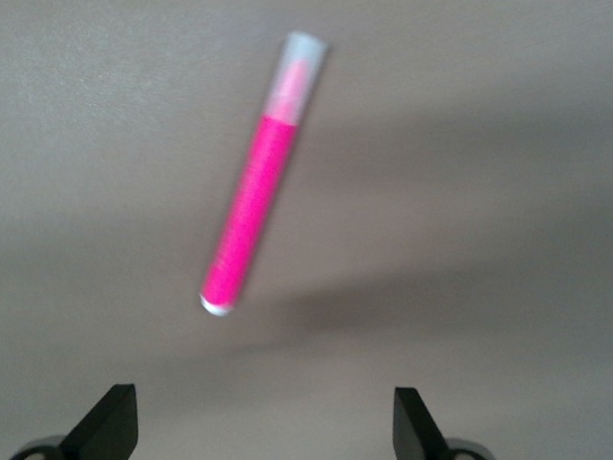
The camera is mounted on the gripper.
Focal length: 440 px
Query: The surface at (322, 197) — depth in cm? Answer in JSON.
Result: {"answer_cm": 21.2}
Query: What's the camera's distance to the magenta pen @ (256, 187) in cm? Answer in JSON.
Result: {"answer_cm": 20.2}
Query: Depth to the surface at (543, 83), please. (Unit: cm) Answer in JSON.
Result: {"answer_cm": 19.5}
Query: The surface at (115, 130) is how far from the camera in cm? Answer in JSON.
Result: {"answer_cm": 20.5}
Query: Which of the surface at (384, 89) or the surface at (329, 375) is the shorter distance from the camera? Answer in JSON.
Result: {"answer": "surface at (384, 89)"}
